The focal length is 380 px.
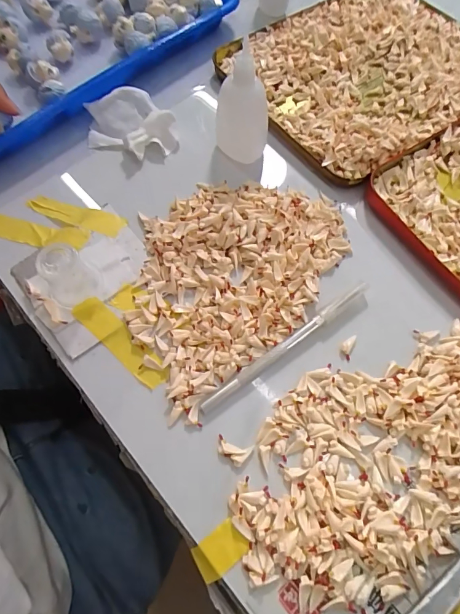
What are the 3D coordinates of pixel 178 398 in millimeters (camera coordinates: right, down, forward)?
(-34, 59, 247)

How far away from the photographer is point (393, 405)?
24.1cm

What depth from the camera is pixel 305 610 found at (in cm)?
20.5

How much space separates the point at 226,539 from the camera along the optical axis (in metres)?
0.219

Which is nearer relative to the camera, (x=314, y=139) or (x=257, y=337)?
(x=257, y=337)

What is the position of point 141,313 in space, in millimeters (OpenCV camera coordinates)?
(-62, 5, 269)

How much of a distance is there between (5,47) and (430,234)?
43.2 centimetres

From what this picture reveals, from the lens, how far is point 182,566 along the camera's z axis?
0.839 m

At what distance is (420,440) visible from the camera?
236 millimetres

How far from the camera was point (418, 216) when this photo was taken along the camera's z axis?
302mm

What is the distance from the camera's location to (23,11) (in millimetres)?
389

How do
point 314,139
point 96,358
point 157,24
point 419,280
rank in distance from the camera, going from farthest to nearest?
1. point 157,24
2. point 314,139
3. point 419,280
4. point 96,358

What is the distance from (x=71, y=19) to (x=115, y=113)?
0.133 metres

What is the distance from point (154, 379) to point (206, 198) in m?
0.149

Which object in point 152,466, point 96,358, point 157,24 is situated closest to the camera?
point 152,466

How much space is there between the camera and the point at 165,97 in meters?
0.378

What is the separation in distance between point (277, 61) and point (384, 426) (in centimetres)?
34.0

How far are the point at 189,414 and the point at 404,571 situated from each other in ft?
0.482

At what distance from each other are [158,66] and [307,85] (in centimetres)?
14.6

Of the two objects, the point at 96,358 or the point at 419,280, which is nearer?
the point at 96,358

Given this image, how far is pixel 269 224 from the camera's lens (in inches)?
11.53

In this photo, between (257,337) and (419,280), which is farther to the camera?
(419,280)

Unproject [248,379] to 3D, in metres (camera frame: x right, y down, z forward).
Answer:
(0.012, 0.048, 0.251)
